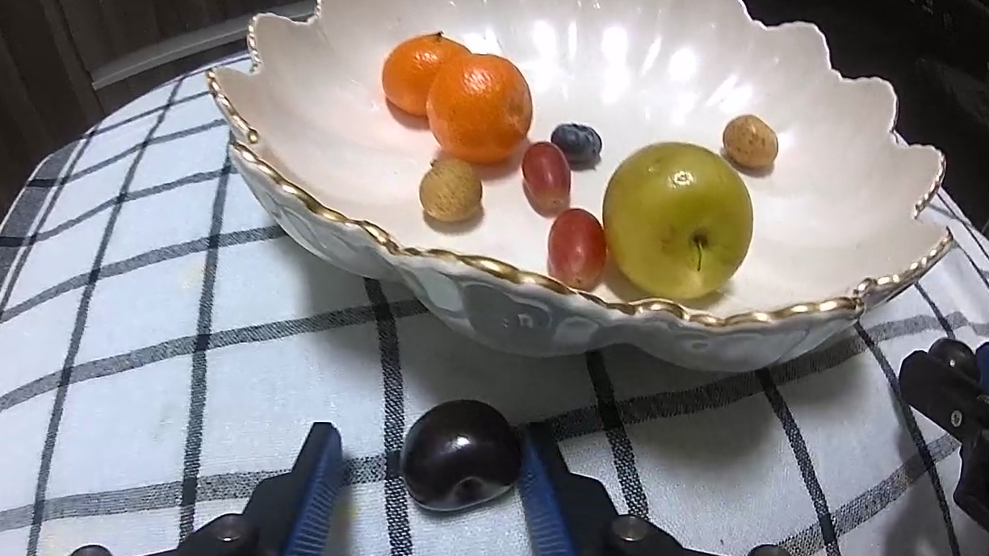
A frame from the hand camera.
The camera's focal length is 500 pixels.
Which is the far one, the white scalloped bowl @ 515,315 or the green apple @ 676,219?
It's the green apple.
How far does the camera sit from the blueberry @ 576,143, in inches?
Roughly 7.3 in.
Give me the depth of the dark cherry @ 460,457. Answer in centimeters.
About 10.8 cm.
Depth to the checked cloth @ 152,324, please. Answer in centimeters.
The camera is 16.2 cm from the checked cloth @ 152,324.
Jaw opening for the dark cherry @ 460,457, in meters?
About 0.029 m, judging by the image.
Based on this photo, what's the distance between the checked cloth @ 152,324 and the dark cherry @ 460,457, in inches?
That's roughly 4.9 in.
